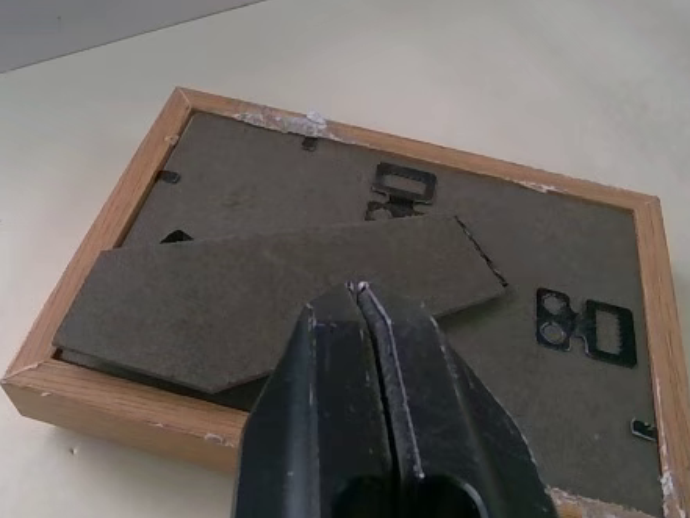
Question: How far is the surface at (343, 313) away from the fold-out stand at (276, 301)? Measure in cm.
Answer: 7.1

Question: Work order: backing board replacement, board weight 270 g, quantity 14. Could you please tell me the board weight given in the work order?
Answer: The board weight given is 270 g.

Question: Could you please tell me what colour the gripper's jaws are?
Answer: The gripper's jaws are black.

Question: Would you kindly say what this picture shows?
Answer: The picture shows the back of a wooden picture frame lying on a pale surface, with a gripper in front of it.

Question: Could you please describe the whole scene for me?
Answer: A picture frame with a light brown wooden border lies face down on a pale surface, showing its dark backing board, metal hangers and a flat stand piece. The wood has some whitish, worn patches along its edges. A dark gripper with its jaws close together reaches in from the bottom of the view.

